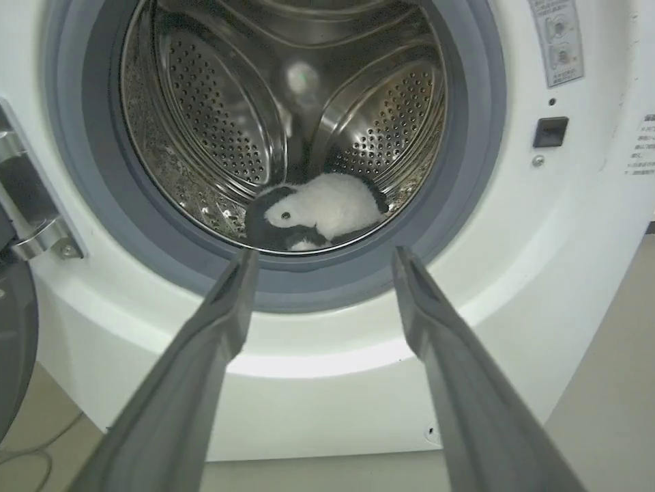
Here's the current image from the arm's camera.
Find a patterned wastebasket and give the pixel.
I don't see any patterned wastebasket in this image.
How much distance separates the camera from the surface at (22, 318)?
Depth: 27.0 centimeters.
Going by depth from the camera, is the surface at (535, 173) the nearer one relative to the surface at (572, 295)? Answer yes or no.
Yes.
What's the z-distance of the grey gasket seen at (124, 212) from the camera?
Its depth is about 28.8 centimeters.
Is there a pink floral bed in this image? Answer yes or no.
No.
